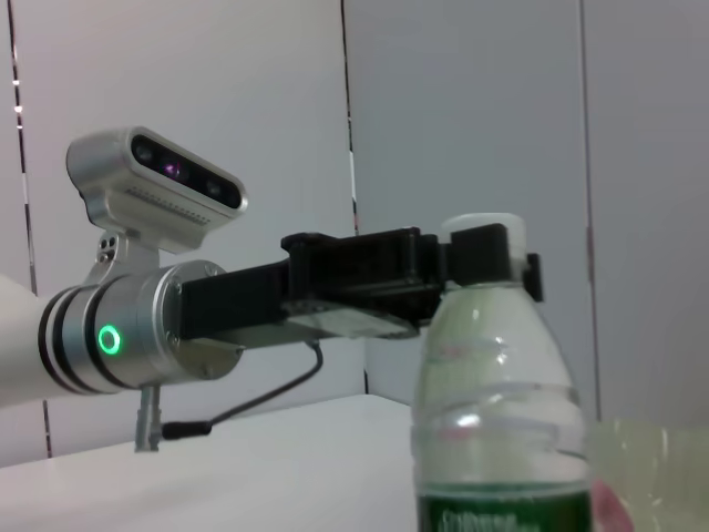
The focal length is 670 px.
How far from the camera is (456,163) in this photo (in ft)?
2.42

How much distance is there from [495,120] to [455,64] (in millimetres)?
91

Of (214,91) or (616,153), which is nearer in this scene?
(616,153)

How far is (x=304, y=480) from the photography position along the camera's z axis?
62.1 cm

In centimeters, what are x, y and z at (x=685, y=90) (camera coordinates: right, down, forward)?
(23.9, -13.1, 50.2)

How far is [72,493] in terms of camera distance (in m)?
0.63

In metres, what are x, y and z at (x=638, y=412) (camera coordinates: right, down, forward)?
(0.229, 0.120, 0.560)

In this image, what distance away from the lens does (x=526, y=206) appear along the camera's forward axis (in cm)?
65.1

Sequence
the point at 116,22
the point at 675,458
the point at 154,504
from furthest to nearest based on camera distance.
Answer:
the point at 116,22 → the point at 154,504 → the point at 675,458

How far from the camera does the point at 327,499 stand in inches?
22.58

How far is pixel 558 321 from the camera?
0.63m

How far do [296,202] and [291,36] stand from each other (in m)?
0.22

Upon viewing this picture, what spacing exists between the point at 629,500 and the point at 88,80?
690 millimetres

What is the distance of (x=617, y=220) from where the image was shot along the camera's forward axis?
563mm

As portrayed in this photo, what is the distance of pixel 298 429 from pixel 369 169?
35.1 centimetres

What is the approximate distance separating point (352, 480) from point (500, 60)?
16.84 inches

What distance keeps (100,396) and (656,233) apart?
0.62 meters

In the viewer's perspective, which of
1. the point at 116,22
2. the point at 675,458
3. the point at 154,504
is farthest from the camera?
the point at 116,22

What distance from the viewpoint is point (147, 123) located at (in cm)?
79.9

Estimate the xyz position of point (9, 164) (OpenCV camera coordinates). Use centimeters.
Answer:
(-37.9, -11.1, 72.8)

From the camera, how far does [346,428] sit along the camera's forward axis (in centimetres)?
78.8
